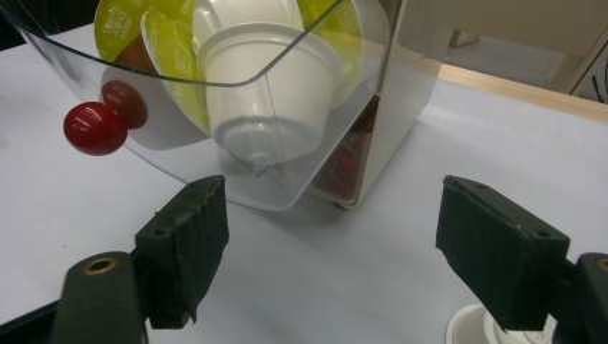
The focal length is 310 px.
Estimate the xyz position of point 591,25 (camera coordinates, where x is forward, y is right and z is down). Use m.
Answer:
(1.185, 1.097, -0.559)

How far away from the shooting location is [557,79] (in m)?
1.523

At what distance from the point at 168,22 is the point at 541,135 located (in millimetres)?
333

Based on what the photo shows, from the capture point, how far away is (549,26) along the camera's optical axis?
4.085 feet

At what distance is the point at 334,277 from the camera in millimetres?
190

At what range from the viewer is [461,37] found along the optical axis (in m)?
2.111

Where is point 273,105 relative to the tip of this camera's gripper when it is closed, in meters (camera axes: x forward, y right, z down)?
(-0.018, -0.018, -0.027)

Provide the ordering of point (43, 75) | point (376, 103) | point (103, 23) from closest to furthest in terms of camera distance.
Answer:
point (103, 23) → point (376, 103) → point (43, 75)

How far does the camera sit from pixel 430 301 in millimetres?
181

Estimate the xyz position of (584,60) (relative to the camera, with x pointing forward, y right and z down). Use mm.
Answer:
(1255, 1137, -449)

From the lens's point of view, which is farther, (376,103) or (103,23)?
(376,103)

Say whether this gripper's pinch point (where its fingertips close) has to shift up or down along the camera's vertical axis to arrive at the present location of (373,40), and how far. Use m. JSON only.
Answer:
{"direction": "up", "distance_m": 0.058}

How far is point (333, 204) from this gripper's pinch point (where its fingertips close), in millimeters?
121

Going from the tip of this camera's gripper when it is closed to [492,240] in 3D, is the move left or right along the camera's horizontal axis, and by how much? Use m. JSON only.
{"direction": "right", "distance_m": 0.036}

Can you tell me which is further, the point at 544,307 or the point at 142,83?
the point at 142,83

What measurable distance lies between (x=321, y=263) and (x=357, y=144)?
0.080 m

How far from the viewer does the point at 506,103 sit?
1.101ft

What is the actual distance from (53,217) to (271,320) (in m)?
0.172

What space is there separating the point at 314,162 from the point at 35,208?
223 mm

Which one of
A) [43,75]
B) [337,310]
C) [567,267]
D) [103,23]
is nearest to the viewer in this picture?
[567,267]

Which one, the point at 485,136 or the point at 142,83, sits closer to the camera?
the point at 142,83

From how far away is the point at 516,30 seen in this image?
1308mm

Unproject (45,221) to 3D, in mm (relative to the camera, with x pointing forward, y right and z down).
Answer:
(214, -179, 34)

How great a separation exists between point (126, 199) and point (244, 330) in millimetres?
133

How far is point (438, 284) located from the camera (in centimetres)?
18.9

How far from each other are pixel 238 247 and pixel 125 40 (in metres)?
0.133

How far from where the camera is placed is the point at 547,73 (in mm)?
1845
